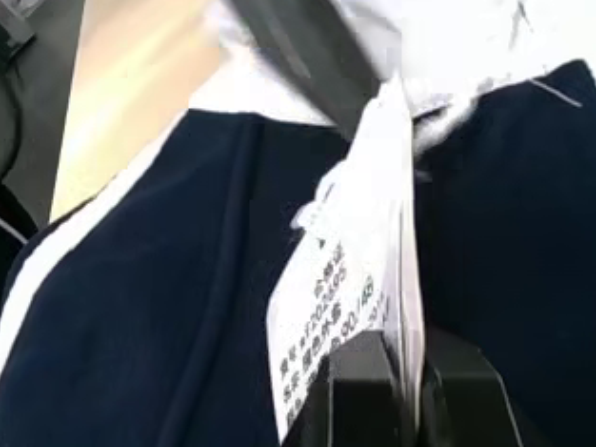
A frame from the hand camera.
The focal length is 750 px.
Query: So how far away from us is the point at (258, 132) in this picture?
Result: 19.0 cm
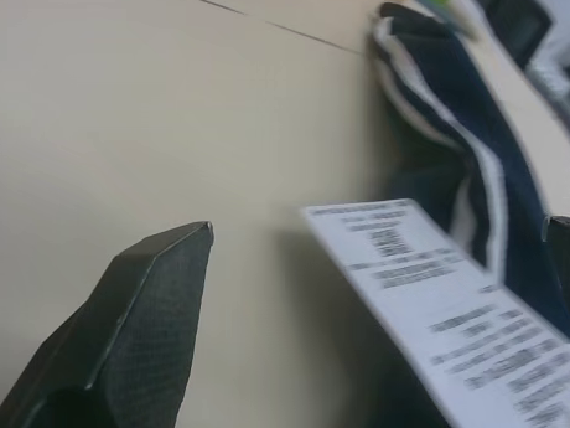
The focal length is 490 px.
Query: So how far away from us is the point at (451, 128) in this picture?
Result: 23.3 cm
